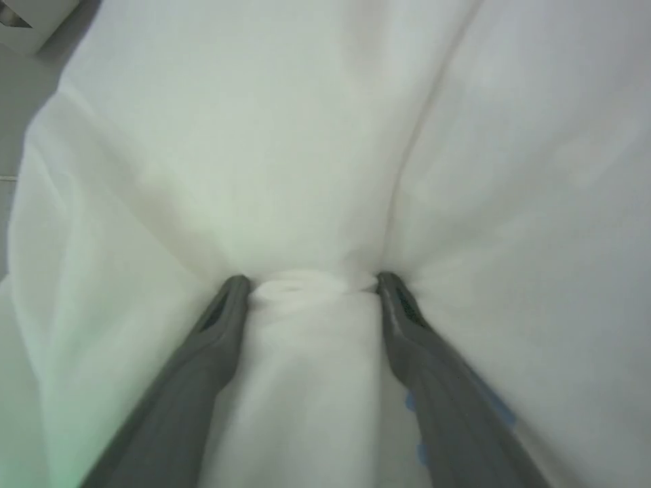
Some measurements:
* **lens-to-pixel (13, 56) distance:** 21.2 in
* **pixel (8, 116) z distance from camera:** 20.8 in
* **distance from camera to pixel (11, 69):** 21.1 in
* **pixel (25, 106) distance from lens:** 20.9 in
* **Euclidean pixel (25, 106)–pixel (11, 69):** 2.9 in
